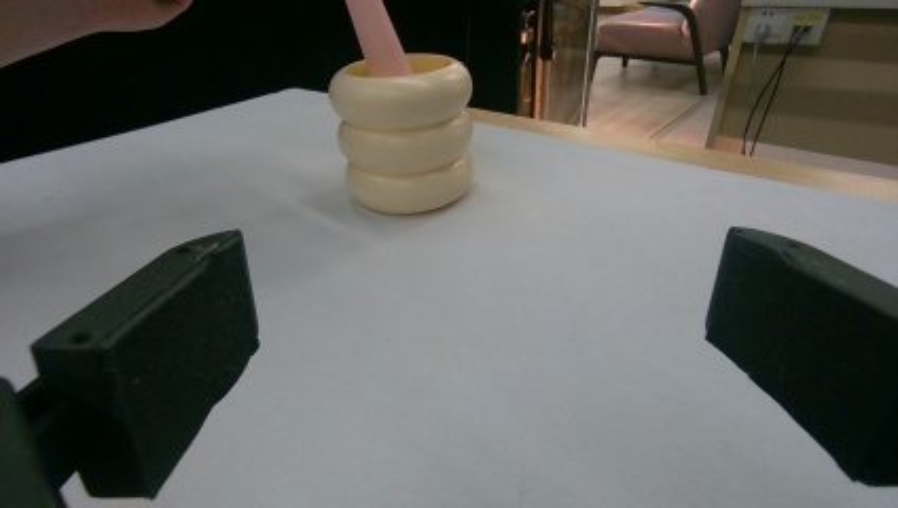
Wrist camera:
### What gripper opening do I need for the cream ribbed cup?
97 millimeters wide.

